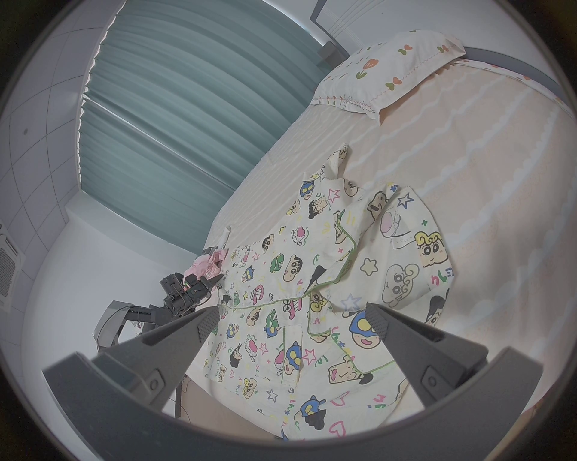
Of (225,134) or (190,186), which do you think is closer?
(225,134)

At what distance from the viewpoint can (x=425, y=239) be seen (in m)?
0.136

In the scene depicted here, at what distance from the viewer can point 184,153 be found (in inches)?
53.14

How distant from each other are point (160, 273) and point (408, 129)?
10.019 ft

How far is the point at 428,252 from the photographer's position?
5.04 inches

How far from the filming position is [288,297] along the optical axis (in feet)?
0.873

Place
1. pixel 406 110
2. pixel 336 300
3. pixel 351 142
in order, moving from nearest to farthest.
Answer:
pixel 336 300
pixel 406 110
pixel 351 142

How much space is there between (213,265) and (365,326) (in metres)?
0.679

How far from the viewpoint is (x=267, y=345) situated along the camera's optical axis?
244 mm

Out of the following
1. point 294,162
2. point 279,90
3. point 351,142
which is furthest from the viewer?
point 279,90

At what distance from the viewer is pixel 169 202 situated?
174.6cm

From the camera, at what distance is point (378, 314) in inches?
2.95

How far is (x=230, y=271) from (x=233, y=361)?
0.983 ft

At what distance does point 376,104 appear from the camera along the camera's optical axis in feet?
0.842

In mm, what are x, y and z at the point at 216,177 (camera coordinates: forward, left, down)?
(1586, 801, -590)

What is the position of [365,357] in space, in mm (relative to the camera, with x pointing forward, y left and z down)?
(120, -78, 128)

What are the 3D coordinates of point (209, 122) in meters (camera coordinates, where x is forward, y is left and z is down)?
(1.174, 0.741, -1.012)

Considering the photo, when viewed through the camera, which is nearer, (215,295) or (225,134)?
(215,295)

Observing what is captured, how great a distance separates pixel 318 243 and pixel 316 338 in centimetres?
15.2

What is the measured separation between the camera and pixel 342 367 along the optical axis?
0.135m

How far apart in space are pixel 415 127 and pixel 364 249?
25.3 centimetres

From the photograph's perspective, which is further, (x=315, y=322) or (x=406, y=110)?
(x=406, y=110)

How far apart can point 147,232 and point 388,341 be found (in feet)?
10.359
